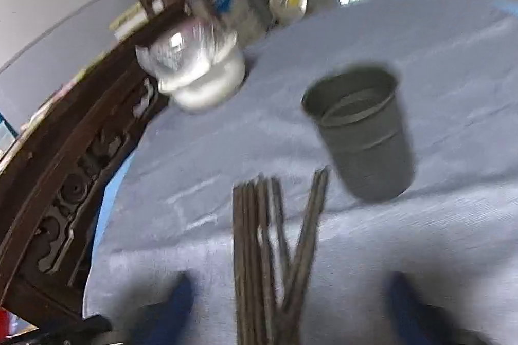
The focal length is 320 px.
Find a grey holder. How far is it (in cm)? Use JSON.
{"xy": [360, 130], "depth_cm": 22.6}
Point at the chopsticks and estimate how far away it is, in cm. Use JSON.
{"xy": [268, 289], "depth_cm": 27.5}
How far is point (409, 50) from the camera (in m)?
0.43
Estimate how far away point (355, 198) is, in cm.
29.5
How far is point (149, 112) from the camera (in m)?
0.73
